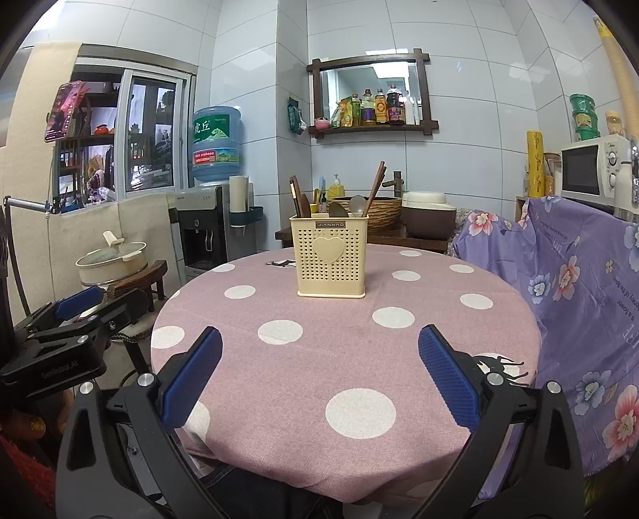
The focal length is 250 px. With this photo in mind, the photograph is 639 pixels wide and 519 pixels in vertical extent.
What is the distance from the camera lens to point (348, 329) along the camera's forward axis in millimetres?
363

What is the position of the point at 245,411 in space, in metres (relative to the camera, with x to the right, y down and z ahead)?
(-0.077, 0.159, 0.210)

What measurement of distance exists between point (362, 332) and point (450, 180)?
121.9 centimetres

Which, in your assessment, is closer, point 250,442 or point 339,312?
point 250,442

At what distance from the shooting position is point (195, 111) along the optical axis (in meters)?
1.120

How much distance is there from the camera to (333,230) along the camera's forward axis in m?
0.431

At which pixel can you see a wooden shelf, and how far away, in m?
(372, 127), 1.213 m

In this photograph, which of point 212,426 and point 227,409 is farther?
point 227,409

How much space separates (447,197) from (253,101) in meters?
1.200

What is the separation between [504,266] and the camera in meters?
0.728

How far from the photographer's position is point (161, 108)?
96.8 centimetres

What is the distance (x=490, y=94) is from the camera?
3.050 ft

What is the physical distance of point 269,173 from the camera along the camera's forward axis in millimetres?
1178

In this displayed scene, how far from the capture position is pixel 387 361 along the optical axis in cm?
28.4

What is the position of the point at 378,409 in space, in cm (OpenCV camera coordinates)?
(5.9, 15.4, 21.0)

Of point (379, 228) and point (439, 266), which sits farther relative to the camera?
point (379, 228)

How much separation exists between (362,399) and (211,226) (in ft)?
3.402

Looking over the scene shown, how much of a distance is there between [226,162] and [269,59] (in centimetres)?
64.2
